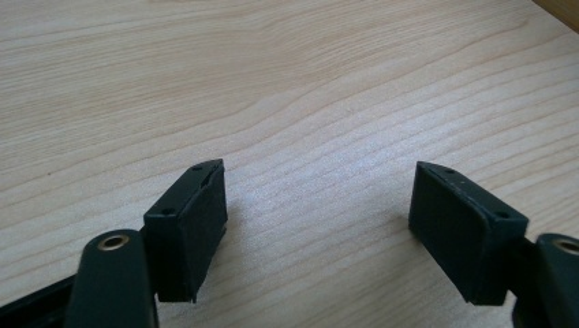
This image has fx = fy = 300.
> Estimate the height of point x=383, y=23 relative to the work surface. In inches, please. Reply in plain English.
Its height is 0.0 inches.
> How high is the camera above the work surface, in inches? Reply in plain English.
It's 4.1 inches up.
